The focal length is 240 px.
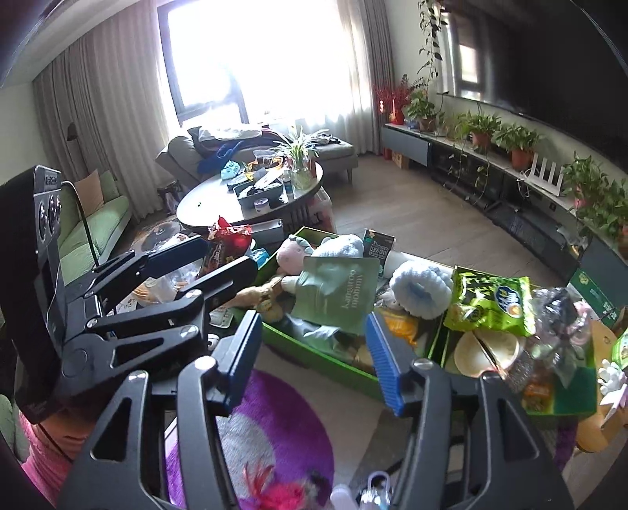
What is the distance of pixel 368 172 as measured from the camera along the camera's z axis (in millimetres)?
2104

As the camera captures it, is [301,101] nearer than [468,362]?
No

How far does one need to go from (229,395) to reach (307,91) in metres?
2.568

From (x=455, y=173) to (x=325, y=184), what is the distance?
1.060m

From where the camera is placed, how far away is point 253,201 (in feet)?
2.860

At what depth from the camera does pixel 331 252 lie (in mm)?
326

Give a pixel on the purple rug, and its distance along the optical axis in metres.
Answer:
[283,428], 0.238 metres

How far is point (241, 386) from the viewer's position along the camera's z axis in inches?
2.98

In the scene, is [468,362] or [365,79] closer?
[468,362]

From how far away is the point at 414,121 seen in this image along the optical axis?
5.678 ft

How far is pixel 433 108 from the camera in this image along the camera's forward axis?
1.510 metres

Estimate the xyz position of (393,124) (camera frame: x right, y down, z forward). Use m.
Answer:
(0.749, -1.253, 1.987)

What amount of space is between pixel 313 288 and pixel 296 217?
2.355 feet

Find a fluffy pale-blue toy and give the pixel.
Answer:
(422, 288)

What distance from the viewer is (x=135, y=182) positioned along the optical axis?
6.028 ft

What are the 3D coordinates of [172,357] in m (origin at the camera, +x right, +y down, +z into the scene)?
(-0.054, 0.038, 0.073)

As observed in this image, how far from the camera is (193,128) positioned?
4.552ft

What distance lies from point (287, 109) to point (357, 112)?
0.722m

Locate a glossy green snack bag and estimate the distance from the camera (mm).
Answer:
(491,302), 229 mm

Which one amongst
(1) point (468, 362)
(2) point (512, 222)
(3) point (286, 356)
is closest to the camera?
(1) point (468, 362)
